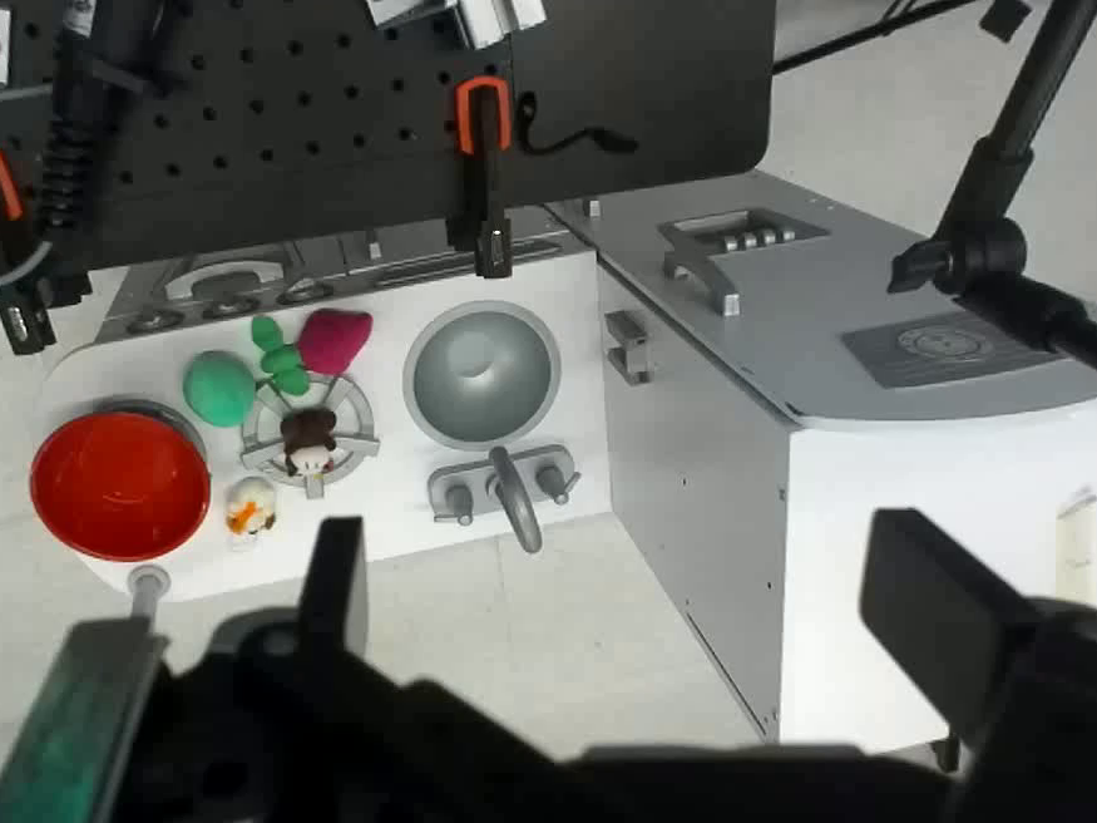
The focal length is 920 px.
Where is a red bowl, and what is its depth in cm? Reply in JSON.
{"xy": [117, 468], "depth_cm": 89.1}
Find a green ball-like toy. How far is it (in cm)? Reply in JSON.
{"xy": [217, 384], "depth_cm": 83.7}
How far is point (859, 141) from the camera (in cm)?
131.8
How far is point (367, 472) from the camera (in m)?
0.95
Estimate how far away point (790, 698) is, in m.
0.65
